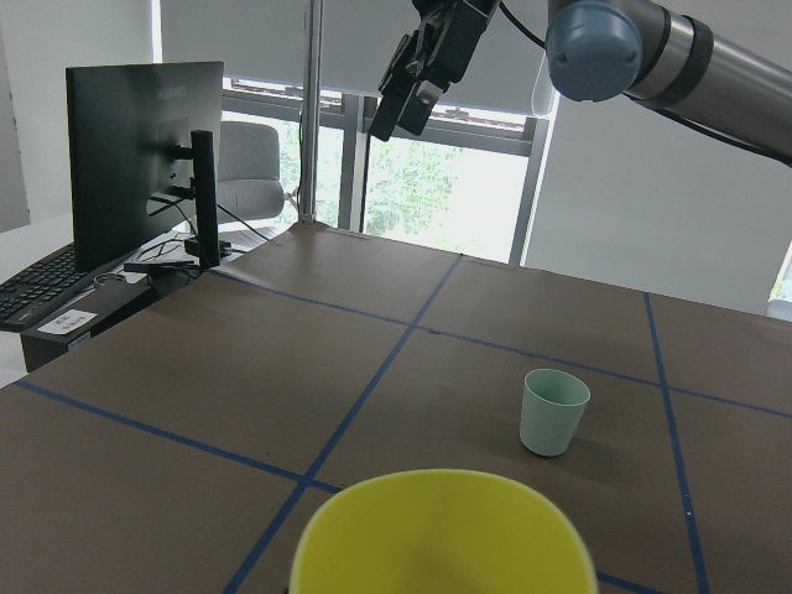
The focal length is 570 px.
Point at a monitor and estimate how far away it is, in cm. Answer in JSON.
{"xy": [136, 111], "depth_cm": 93.6}
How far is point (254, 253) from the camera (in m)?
1.164
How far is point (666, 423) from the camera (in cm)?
78.5
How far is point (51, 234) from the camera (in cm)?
130.1
